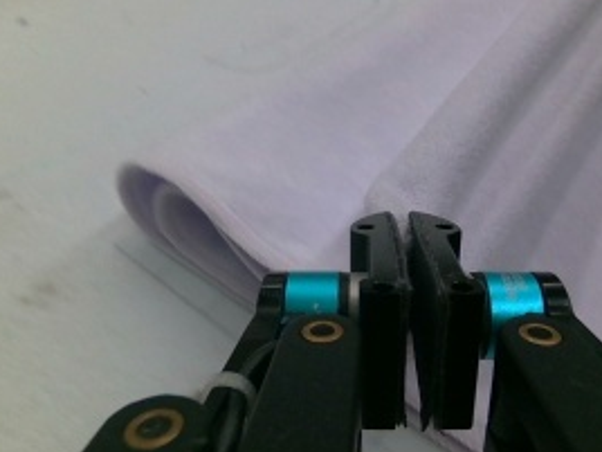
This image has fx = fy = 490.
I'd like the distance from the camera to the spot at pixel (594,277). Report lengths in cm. approx. 18.5 cm
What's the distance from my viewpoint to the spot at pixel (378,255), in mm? approx. 93 mm
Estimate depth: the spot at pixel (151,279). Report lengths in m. approx. 0.181 m
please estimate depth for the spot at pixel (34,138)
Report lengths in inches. approx. 9.1 in
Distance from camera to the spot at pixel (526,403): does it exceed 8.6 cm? no
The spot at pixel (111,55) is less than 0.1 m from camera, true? no
